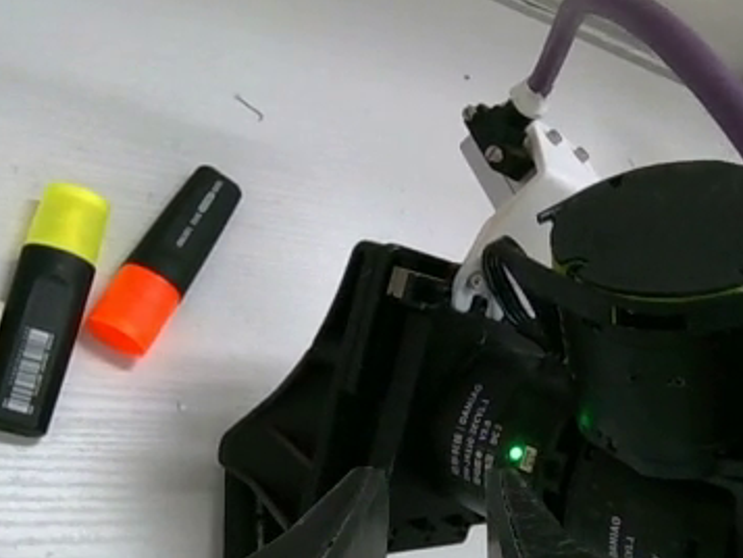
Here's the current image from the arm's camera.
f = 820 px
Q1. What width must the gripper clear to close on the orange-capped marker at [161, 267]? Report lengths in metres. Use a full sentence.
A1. A grasp on the orange-capped marker at [161, 267] requires a jaw opening of about 0.026 m.

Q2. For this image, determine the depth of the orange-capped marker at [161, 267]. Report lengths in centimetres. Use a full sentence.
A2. The z-distance from the camera to the orange-capped marker at [161, 267] is 33.8 cm.

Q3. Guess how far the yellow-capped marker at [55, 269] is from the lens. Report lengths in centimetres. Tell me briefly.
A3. The yellow-capped marker at [55, 269] sits 31.0 cm from the camera.

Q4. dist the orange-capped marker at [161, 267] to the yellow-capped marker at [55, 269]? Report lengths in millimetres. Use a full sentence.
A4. The actual distance between the orange-capped marker at [161, 267] and the yellow-capped marker at [55, 269] is close to 42 mm.

